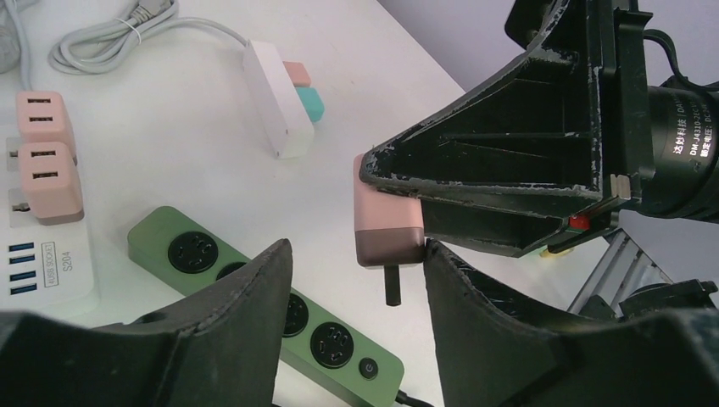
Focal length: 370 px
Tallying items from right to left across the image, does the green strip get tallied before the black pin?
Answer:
no
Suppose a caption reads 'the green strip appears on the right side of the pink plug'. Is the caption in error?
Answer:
yes
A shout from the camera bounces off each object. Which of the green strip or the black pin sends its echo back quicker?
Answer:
the black pin
